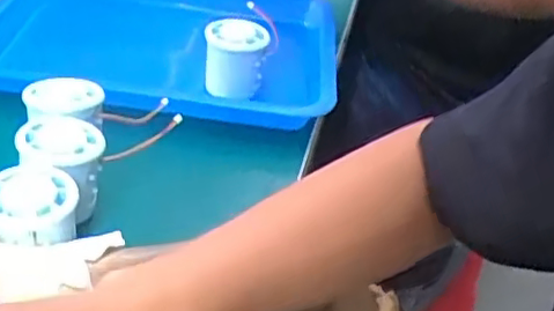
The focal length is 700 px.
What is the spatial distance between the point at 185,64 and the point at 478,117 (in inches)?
22.65

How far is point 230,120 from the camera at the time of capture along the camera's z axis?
1.906 feet

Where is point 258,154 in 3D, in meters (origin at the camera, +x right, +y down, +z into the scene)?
(-0.016, -0.001, 0.599)

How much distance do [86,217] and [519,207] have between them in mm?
276

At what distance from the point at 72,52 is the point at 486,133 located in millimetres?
607

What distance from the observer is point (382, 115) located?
1.151 metres

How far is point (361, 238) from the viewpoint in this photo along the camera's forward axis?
389 millimetres

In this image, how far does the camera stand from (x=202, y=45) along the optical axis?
870mm

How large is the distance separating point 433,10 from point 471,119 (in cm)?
78.0

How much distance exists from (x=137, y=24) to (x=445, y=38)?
1.926ft

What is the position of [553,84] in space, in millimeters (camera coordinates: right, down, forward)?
(131, -33, 336)

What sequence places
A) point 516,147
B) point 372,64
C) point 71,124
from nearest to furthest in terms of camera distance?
point 516,147 → point 71,124 → point 372,64

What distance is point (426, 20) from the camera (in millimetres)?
1126

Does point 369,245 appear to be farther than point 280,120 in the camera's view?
No

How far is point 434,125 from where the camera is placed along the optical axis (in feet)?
1.368

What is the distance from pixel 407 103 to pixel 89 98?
0.782 metres

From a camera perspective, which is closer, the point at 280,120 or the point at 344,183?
the point at 344,183

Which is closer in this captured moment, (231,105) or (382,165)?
(382,165)

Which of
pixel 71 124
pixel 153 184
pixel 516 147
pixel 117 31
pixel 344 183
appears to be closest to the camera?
pixel 516 147

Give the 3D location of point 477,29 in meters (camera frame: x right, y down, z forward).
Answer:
(0.346, -0.219, 1.224)

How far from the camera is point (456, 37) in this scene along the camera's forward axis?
120.4 cm

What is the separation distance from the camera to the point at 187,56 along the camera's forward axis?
2.913ft

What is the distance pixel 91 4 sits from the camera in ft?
2.510
